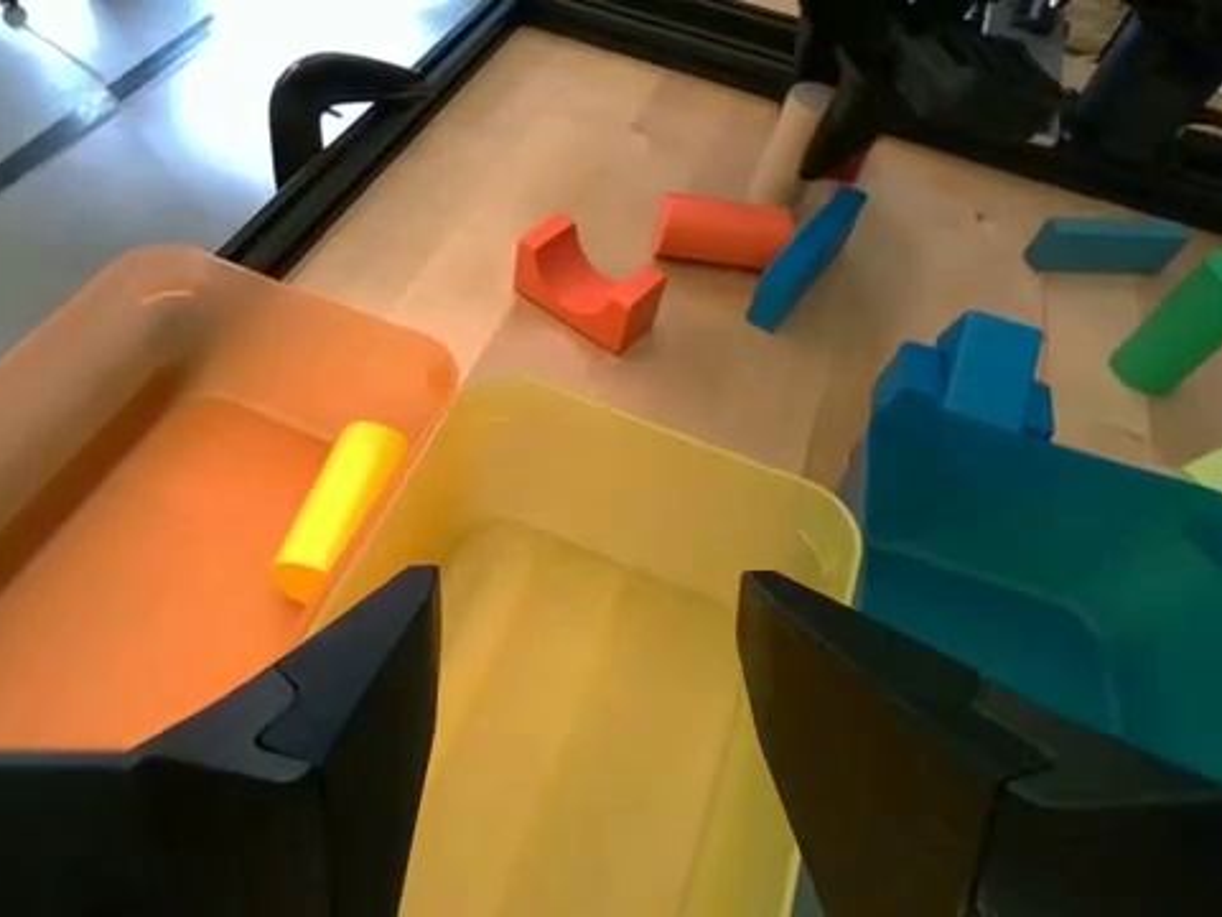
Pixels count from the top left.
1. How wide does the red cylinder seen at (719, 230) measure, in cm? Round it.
3 cm
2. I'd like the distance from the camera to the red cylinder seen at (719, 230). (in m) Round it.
0.39 m
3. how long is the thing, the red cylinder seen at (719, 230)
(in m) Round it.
0.06 m
